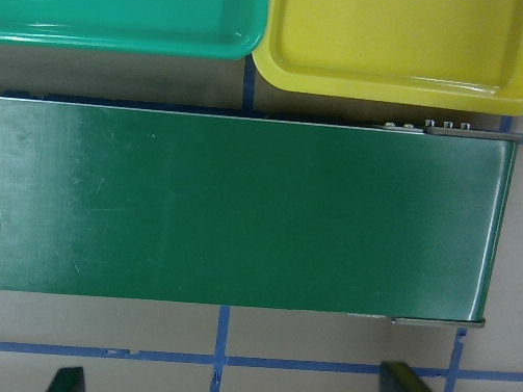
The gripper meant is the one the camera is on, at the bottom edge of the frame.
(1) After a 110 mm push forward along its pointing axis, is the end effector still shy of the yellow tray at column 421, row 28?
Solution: yes
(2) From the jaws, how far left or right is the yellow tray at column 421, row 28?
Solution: 7.2 in to the right or so.
